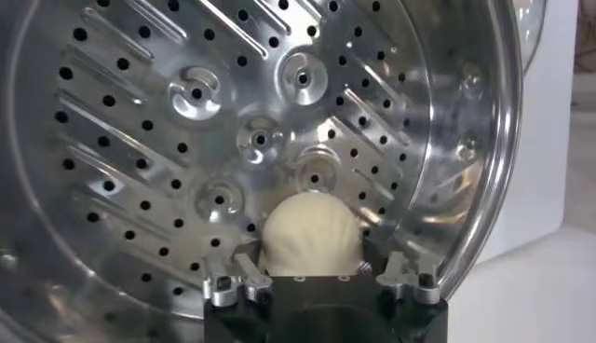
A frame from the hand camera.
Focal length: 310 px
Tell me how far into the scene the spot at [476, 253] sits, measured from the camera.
8.0 inches
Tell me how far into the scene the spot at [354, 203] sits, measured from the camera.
9.9 inches
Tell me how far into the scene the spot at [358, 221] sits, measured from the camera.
10.4 inches
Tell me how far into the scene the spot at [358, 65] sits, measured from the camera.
8.9 inches
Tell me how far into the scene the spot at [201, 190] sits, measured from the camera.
8.4 inches
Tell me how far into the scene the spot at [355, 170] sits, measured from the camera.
9.7 inches
